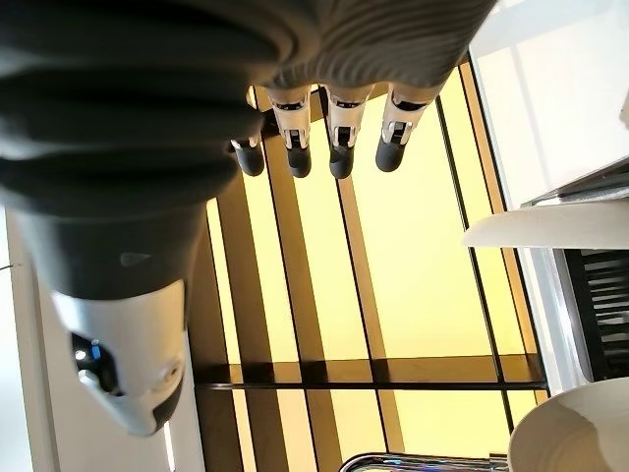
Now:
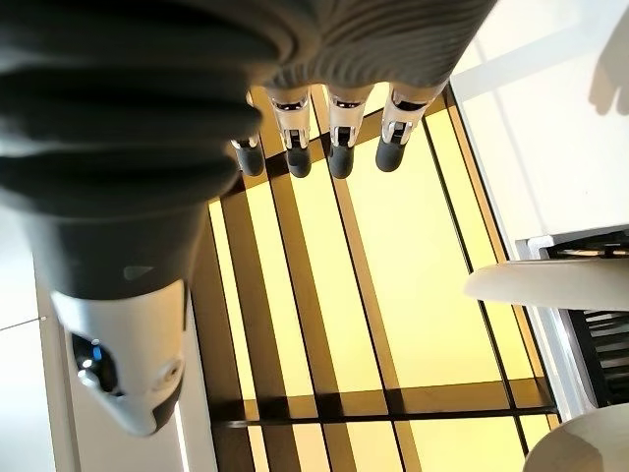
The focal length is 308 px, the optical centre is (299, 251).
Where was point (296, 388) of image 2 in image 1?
[281, 355]
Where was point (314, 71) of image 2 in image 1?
on the gripper
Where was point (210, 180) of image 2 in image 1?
on the gripper
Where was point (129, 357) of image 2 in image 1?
on the gripper
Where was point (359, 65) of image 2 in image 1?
on the gripper
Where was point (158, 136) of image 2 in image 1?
on the gripper
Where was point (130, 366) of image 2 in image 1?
on the gripper
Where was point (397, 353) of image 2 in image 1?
[387, 324]
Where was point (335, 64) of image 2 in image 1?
on the gripper
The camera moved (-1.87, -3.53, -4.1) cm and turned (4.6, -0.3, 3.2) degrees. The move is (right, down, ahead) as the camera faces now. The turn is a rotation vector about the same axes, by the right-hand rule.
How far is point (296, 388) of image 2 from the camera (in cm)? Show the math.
In image 1: (281, 355)
Lens distortion: small
With the camera's turn undone = (281, 355) rotated by (-4.6, 0.3, -3.2) degrees = (289, 384)
Disparity in x = 289 - 296 = -7 px, too small to triangulate
Depth by eye ~ 109.2 cm
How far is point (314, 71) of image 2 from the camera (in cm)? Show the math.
In image 1: it moves with the camera, so can't triangulate
Depth by eye ~ 8.5 cm
